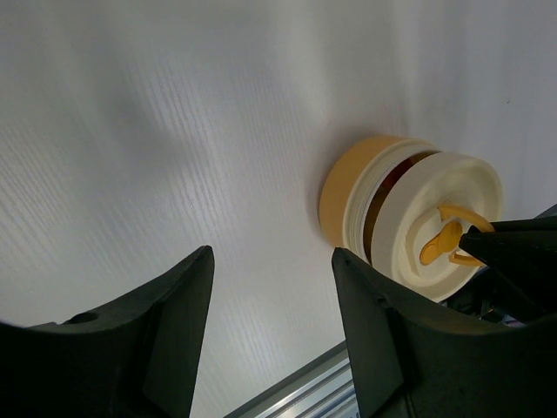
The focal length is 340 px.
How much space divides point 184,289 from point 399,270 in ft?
0.600

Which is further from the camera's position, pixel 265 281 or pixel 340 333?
pixel 340 333

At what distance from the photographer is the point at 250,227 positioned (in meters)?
0.264

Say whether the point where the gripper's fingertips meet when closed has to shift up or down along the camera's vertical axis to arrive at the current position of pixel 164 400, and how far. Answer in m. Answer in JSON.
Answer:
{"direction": "down", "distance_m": 0.029}

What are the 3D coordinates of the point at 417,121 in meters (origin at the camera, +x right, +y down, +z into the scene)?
(0.127, -0.083, 0.311)

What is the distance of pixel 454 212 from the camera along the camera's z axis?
23.0cm

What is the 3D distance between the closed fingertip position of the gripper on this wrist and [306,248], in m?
0.152

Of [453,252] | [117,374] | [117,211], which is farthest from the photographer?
[453,252]

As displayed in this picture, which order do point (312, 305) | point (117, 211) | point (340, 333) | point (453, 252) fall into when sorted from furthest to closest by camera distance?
1. point (340, 333)
2. point (312, 305)
3. point (453, 252)
4. point (117, 211)

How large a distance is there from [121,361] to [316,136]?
22.9 cm

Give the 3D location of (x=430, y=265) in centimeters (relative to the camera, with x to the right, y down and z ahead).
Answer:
(11.2, 3.9, 25.1)

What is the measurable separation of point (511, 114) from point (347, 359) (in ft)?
1.082

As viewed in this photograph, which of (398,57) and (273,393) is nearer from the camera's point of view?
(398,57)

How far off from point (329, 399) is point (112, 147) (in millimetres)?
354

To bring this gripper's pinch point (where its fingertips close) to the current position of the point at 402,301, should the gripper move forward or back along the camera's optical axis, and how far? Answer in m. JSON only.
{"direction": "back", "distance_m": 0.063}

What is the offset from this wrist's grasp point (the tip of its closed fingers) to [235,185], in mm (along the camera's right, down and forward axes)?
(-30, -39, 98)

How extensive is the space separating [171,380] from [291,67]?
21.1 centimetres

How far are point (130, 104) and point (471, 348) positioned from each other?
207mm

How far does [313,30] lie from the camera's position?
0.774 ft

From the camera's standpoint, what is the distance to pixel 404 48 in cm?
27.7

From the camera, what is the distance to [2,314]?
0.202 metres

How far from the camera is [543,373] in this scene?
0.038 meters

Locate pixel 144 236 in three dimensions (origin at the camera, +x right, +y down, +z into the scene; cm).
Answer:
(-9.1, 1.6, 22.8)

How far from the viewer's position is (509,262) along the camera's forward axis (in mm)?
214

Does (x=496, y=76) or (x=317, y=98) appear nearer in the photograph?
(x=317, y=98)

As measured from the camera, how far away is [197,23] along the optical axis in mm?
201

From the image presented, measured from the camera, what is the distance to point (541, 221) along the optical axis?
202 millimetres
